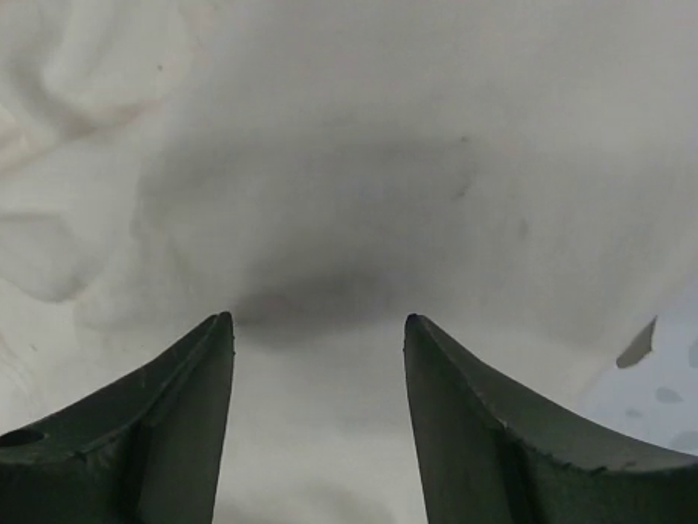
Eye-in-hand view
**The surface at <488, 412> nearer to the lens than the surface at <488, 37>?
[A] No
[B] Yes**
B

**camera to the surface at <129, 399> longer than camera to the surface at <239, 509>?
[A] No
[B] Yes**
A

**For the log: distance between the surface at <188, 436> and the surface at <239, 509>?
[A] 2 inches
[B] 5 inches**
B

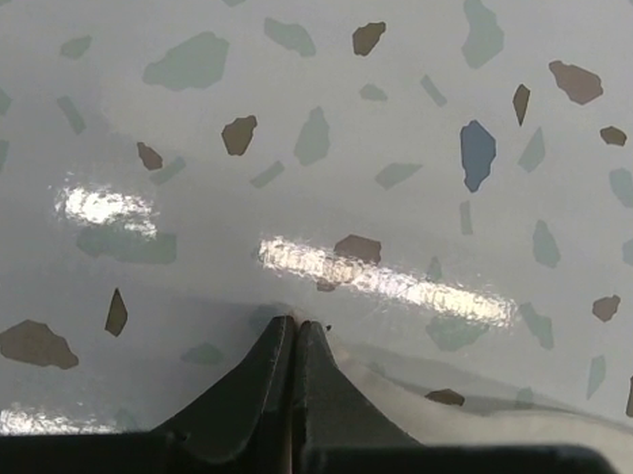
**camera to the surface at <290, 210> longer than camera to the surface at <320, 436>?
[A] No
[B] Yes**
B

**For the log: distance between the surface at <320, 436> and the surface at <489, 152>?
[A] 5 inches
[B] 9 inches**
A

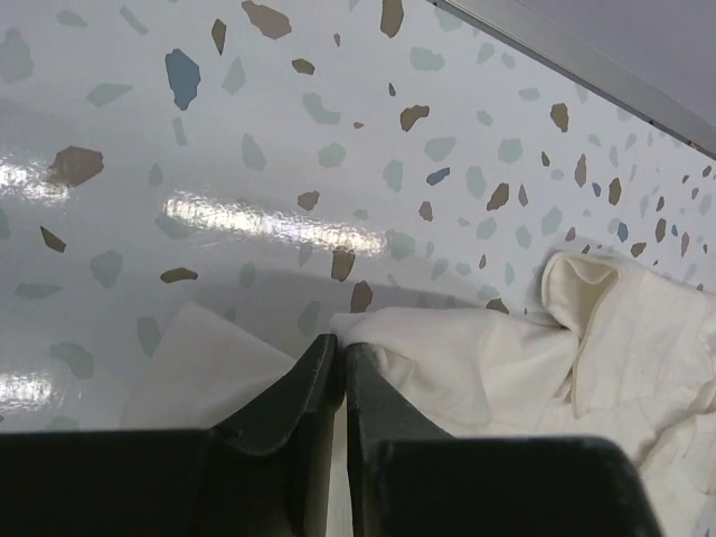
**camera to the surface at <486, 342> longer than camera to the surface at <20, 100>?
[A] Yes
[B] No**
A

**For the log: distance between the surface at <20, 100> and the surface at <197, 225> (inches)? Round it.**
3 inches.

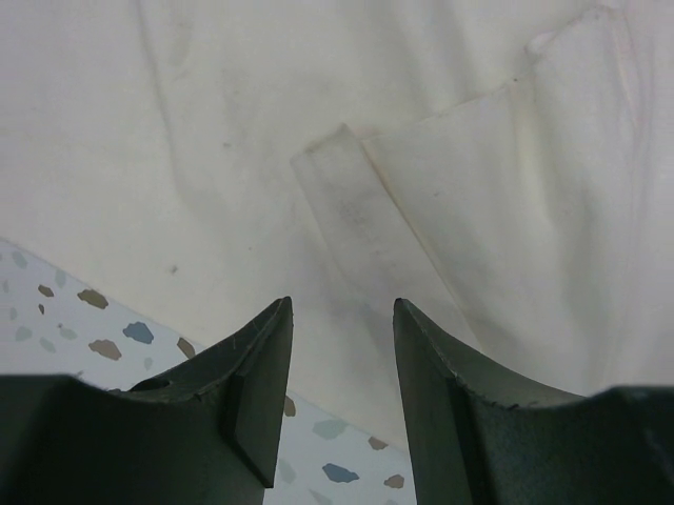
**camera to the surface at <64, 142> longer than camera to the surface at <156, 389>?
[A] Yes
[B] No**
A

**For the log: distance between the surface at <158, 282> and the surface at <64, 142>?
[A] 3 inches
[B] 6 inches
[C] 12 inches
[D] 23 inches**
A

